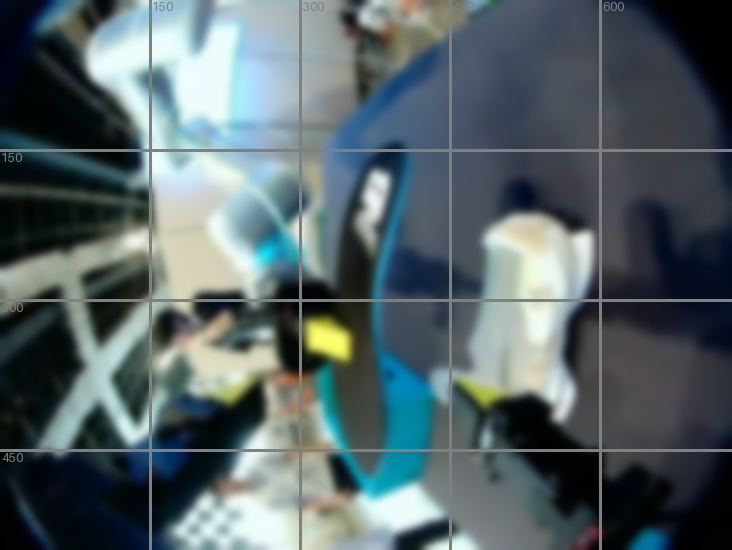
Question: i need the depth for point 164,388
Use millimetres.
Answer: About 5205 mm.

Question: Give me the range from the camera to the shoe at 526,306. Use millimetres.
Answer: About 205 mm.

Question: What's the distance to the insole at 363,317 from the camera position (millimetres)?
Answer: About 157 mm.

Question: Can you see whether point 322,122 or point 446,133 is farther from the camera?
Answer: Point 322,122.

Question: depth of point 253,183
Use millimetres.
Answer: About 366 mm.

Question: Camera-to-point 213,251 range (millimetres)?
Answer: About 1888 mm.

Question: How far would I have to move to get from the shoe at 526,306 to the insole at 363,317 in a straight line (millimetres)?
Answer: About 157 mm.

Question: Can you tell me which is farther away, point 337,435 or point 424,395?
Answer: Point 337,435.

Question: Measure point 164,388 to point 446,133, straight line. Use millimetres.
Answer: About 8377 mm.

